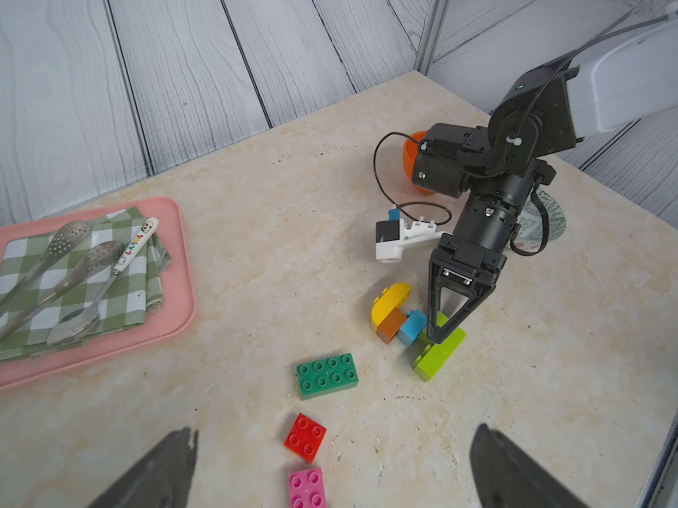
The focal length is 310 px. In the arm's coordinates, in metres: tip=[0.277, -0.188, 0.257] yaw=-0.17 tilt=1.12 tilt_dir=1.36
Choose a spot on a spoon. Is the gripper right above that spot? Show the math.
Spoon: pixel (133, 248)
Where the gripper would land: (304, 488)
Gap right in the image ≈ -0.221 m
Gap up in the image ≈ 0.229 m
Image right, in the arm's axes = (cos(yaw), sin(yaw)) = (cos(-0.17), sin(-0.17)) = (0.986, -0.169)
Image up, in the arm's axes = (-sin(yaw), cos(yaw)) = (0.169, 0.986)
Move = gap right × image right + gap up × image up = -0.221 × (0.986, -0.169) + 0.229 × (0.169, 0.986) = (-0.179, 0.263) m
Target = tip + move = (0.277, -0.188) + (-0.179, 0.263) = (0.098, 0.075) m
Length of the move = √((-0.179)² + 0.263²) = 0.318 m
Lined up (within 0.02 m)? 0.318 ≥ 0.02, so no
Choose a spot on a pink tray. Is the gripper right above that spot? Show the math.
Pink tray: pixel (177, 277)
Where the gripper would land: (304, 488)
Gap right in the image ≈ -0.166 m
Gap up in the image ≈ 0.207 m
Image right, in the arm's axes = (cos(yaw), sin(yaw)) = (cos(-0.17), sin(-0.17)) = (0.986, -0.169)
Image up, in the arm's axes = (-sin(yaw), cos(yaw)) = (0.169, 0.986)
Move = gap right × image right + gap up × image up = -0.166 × (0.986, -0.169) + 0.207 × (0.169, 0.986) = (-0.129, 0.232) m
Target = tip + move = (0.277, -0.188) + (-0.129, 0.232) = (0.148, 0.044) m
Length of the move = √((-0.129)² + 0.232²) = 0.265 m
Lined up (within 0.02 m)? 0.265 ≥ 0.02, so no
